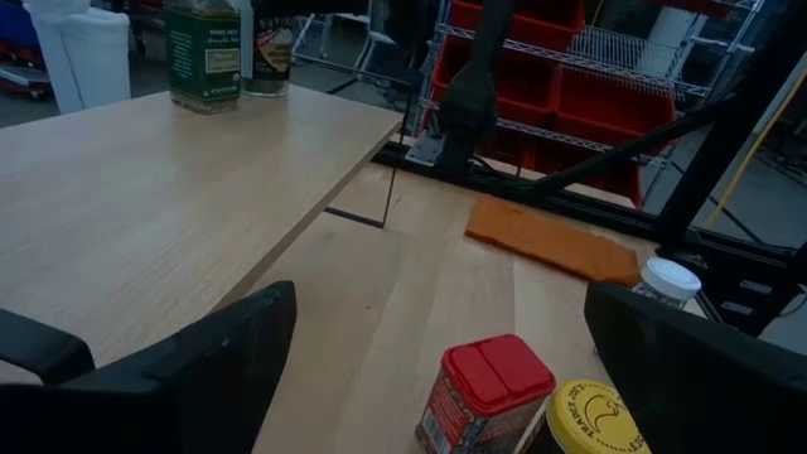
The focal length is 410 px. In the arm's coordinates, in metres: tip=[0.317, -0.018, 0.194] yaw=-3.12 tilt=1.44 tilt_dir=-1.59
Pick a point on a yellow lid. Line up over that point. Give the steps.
Yellow lid: at (593, 424)
Spot straight below the gripper: (397, 431)
Offset right in the picture ≈ 0.104 m
Offset up in the picture ≈ 0.042 m
Picture right, in the arm's axes = (cos(yaw), sin(yaw)) = (cos(-3.12), sin(-3.12)) = (-1.000, -0.022)
Picture up, in the arm's axes = (-sin(yaw), cos(yaw)) = (0.022, -1.000)
Move = offset right * picture right + offset up * picture up = 0.104 * (-1.000, -0.022) + 0.042 * (0.022, -1.000) = (-0.103, -0.044) m
New position = tip + move = (0.317, -0.018) + (-0.103, -0.044) = (0.214, -0.062) m
Distance to move = sqrt((-0.103)^2 + (-0.044)^2) = 0.112 m
Lined up before the move (within 0.02 m)? 0.112 >= 0.02, so no
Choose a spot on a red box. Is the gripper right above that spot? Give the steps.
Red box: at (494, 385)
Spot straight below the gripper: (397, 431)
Offset right in the picture ≈ 0.071 m
Offset up in the picture ≈ 0.081 m
Picture right, in the arm's axes = (cos(yaw), sin(yaw)) = (cos(-3.12), sin(-3.12)) = (-1.000, -0.022)
Picture up, in the arm's axes = (-sin(yaw), cos(yaw)) = (0.022, -1.000)
Move = offset right * picture right + offset up * picture up = 0.071 * (-1.000, -0.022) + 0.081 * (0.022, -1.000) = (-0.069, -0.083) m
New position = tip + move = (0.317, -0.018) + (-0.069, -0.083) = (0.248, -0.101) m
Distance to move = sqrt((-0.069)^2 + (-0.083)^2) = 0.108 m
Lined up (within 0.02 m)? 0.108 >= 0.02, so no
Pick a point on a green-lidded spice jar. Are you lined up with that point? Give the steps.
Green-lidded spice jar: at (203, 27)
Spot straight below the gripper: (397, 431)
Offset right in the picture ≈ -0.172 m
Offset up in the picture ≈ 0.253 m
Picture right, in the arm's axes = (cos(yaw), sin(yaw)) = (cos(-3.12), sin(-3.12)) = (-1.000, -0.022)
Picture up, in the arm's axes = (-sin(yaw), cos(yaw)) = (0.022, -1.000)
Move = offset right * picture right + offset up * picture up = -0.172 * (-1.000, -0.022) + 0.253 * (0.022, -1.000) = (0.178, -0.249) m
New position = tip + move = (0.317, -0.018) + (0.178, -0.249) = (0.495, -0.267) m
Distance to move = sqrt(0.178^2 + (-0.249)^2) = 0.306 m
Lined up (within 0.02 m)? 0.306 >= 0.02, so no
